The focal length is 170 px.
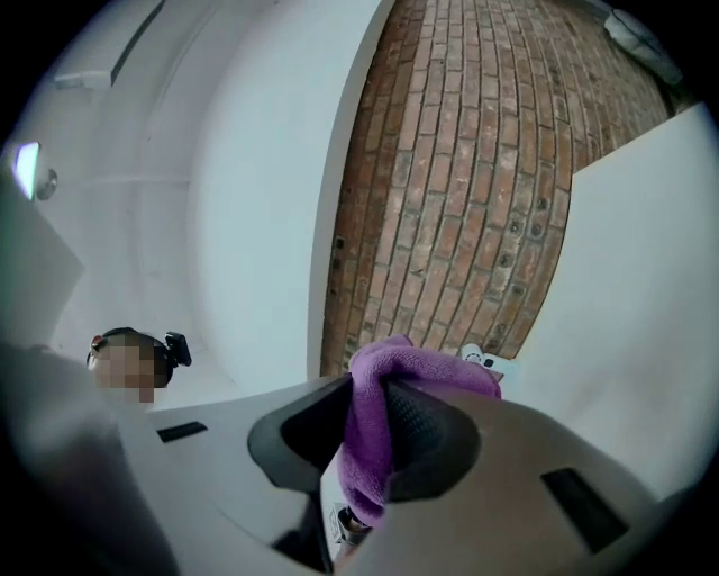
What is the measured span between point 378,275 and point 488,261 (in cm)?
34.0

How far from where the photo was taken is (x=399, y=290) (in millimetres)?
545

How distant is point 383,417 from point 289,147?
0.70 metres

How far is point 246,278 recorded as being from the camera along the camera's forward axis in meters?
0.69

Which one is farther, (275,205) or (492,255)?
(275,205)

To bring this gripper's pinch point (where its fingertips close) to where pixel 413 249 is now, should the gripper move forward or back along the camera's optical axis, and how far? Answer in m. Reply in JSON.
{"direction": "forward", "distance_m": 0.388}

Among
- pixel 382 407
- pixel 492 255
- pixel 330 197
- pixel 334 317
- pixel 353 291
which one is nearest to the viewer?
pixel 382 407

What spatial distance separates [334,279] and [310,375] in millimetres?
436

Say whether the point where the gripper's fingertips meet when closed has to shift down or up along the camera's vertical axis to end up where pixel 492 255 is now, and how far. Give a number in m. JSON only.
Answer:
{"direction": "up", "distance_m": 0.148}

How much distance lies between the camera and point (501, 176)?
0.33m

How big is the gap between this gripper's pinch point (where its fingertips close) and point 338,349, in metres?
0.67

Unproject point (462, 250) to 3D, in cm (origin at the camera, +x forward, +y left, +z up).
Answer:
(43.1, -27.7, 11.3)

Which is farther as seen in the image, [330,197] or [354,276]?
[354,276]

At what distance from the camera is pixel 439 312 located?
49.9cm

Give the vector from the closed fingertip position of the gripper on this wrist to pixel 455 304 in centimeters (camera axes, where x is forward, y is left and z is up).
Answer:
(36.5, -28.3, 1.1)

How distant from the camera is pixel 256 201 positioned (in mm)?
548

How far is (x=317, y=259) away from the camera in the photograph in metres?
0.52

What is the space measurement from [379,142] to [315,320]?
0.66 metres

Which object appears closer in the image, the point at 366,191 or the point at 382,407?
the point at 382,407

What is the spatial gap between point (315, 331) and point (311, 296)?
0.16 meters

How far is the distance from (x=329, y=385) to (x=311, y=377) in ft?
2.41

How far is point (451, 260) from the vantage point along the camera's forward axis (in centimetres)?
45.2

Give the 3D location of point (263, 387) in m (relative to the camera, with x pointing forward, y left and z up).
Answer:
(0.925, 0.660, -0.637)

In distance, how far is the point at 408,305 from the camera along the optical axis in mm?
542

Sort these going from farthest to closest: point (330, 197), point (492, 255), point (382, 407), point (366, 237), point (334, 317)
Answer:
point (334, 317)
point (366, 237)
point (330, 197)
point (492, 255)
point (382, 407)

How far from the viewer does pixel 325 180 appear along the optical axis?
0.43 meters

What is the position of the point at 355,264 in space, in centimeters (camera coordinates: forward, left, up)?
(59.8, 3.0, 9.1)
